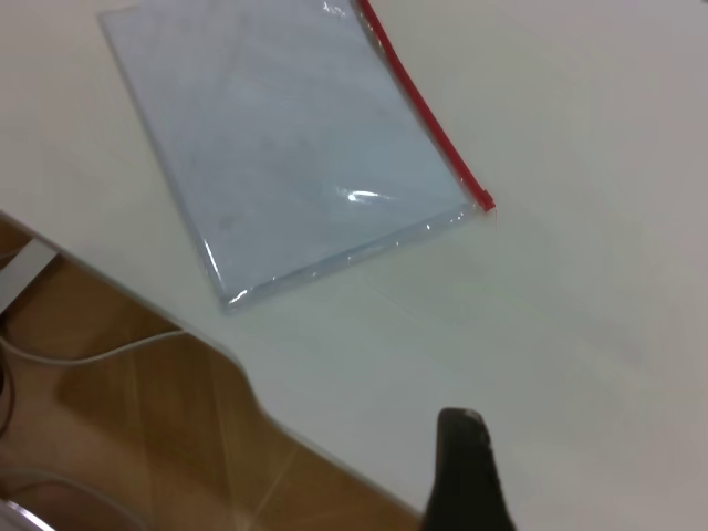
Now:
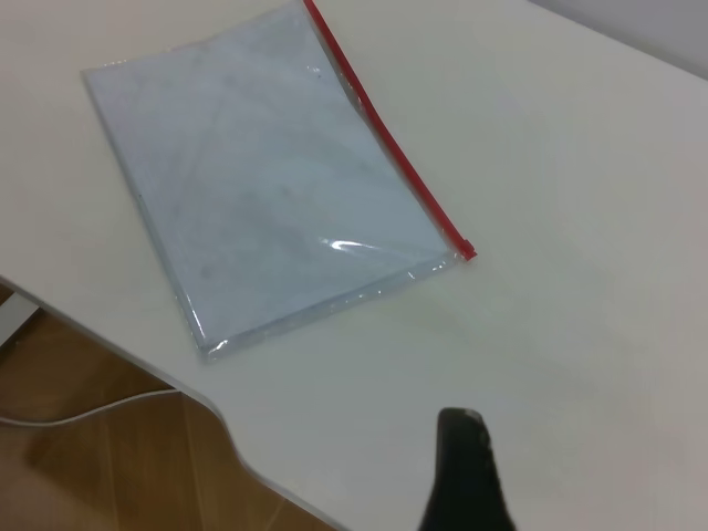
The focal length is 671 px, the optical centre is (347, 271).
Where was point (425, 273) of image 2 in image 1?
[443, 225]
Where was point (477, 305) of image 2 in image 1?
[494, 257]
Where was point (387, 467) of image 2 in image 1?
[402, 416]
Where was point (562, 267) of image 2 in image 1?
[583, 218]
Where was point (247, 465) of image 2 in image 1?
[266, 412]
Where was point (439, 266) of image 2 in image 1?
[458, 217]
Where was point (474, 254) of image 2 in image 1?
[492, 206]
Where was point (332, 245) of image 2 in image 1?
[348, 196]
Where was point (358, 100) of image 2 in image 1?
[378, 42]
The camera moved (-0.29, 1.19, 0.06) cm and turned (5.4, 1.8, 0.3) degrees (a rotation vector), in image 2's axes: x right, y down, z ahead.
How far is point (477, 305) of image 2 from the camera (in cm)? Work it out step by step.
Match in image 1: (494, 257)
Lens distortion: small
Without the rotation = (494, 257) rotated by (-5.4, -1.8, -0.3) degrees = (472, 320)
Parallax in y = 320 − 305 = 15 px
Pixels from centre = 320 − 271 = 49 px
Depth = (focal length × move down − pixels from centre × move ahead) / parallax = (671 × 1.19 − 49 × 0.06) / 15 = (798.49 − 2.94) / 15 = 795.55 / 15 = 53.0 cm
